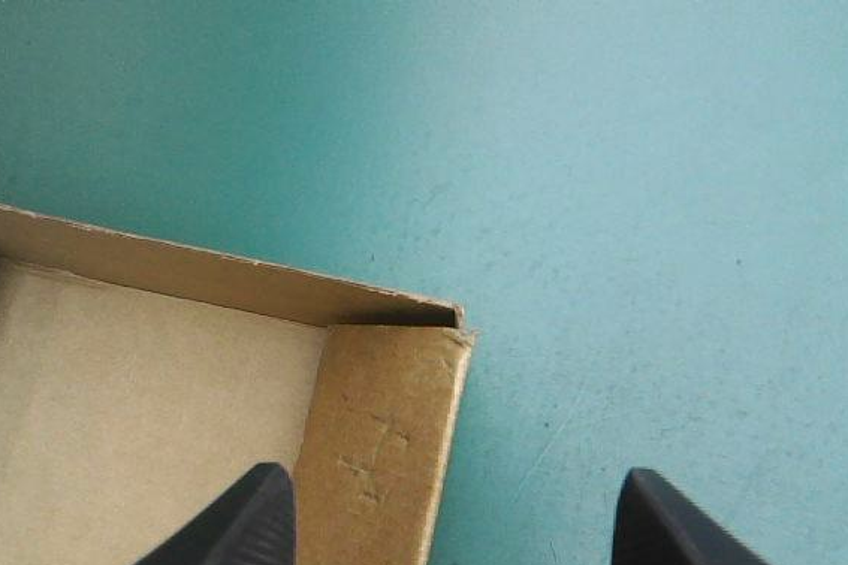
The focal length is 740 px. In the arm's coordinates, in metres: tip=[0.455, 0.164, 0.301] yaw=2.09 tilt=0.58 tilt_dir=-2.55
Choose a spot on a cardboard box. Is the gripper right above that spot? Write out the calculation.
Cardboard box: pixel (142, 366)
Spot straight below the gripper: (467, 499)
Error right in the image ~ -0.144 m
Error up in the image ~ 0.053 m
Image right, in the arm's axes = (cos(yaw), sin(yaw)) = (cos(2.09), sin(2.09)) = (-0.496, 0.868)
Image up, in the arm's axes = (-sin(yaw), cos(yaw)) = (-0.868, -0.496)
Move = error right * image right + error up * image up = -0.144 * (-0.496, 0.868) + 0.053 * (-0.868, -0.496) = (0.025, -0.151) m
Goal = tip + move = (0.455, 0.164) + (0.025, -0.151) = (0.480, 0.013) m
Distance to move = sqrt(0.025**2 + (-0.151)**2) = 0.153 m
Lined up (within 0.02 m)? 0.153 >= 0.02, so no
